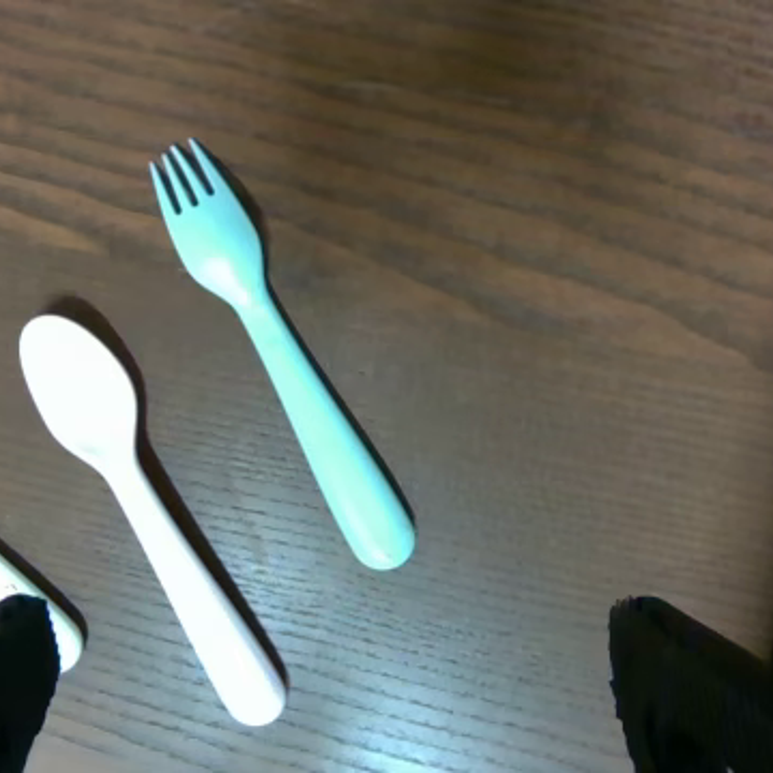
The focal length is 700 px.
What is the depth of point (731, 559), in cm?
23.8
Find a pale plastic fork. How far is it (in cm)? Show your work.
Position in the image: (213, 232)
Opposite edges: (170, 153), (391, 568)
Apparent size = √((391 − 170)² + (568 − 153)²) = 470 px
Actual size ≈ 15.9 cm
Depth = focal length × actual size / apparent size = 700 × 15.9 / 470 = 23.7 cm
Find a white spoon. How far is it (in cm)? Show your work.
Position in the image: (74, 372)
Opposite edges: (42, 317), (262, 725)
Apparent size = √((262 − 42)² + (725 − 317)²) = 464 px
Actual size ≈ 16.0 cm
Depth = focal length × actual size / apparent size = 700 × 16.0 / 464 = 24.1 cm
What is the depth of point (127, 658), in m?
0.251
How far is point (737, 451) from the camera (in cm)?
23.5
